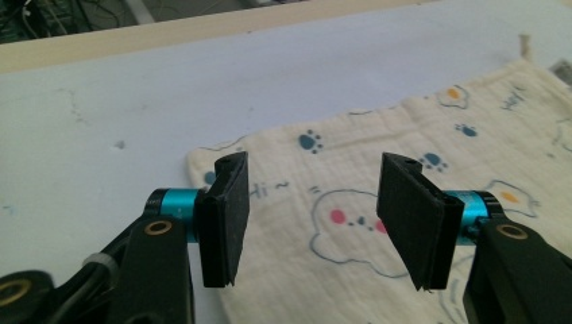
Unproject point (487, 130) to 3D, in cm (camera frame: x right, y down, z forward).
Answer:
(14.9, -2.3, 21.5)

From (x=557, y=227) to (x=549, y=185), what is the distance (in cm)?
3.2

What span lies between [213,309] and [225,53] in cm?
19.1

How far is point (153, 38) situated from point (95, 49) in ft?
0.146

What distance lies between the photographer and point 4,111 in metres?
0.183

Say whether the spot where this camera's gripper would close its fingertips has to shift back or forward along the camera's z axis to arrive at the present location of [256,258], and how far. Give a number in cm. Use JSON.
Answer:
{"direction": "forward", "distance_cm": 3.1}

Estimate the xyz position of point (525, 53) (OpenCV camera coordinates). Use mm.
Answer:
(235, -107, 285)

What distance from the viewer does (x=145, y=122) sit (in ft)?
0.620

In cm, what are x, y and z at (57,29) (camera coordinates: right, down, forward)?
(-93.8, -54.5, 118.9)

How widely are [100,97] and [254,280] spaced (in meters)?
0.161

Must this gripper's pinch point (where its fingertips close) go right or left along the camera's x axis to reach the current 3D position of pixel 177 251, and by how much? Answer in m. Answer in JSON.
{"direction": "left", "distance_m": 0.032}

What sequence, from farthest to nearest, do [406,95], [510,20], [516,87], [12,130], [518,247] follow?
[510,20] > [516,87] > [406,95] > [12,130] > [518,247]

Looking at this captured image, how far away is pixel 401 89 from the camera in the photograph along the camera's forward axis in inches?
9.16

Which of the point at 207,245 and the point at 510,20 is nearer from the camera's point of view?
the point at 207,245

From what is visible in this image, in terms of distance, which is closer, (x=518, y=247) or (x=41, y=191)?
(x=518, y=247)

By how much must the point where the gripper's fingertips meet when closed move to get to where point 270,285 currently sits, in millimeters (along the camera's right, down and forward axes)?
(-17, 50, 24)

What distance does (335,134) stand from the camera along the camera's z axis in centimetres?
19.8

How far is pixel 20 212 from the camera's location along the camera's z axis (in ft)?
0.480

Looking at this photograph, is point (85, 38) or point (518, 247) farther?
point (85, 38)

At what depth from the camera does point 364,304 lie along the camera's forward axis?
5.35 inches

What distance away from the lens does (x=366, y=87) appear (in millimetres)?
231

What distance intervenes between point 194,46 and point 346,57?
12.8 cm

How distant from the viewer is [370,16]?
29.9 cm

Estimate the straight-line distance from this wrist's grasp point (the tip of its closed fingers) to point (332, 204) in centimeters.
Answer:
5.7

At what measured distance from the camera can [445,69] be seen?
25.5 centimetres

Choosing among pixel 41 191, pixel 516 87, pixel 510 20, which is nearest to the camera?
pixel 41 191

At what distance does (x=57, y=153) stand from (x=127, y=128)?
0.039 m
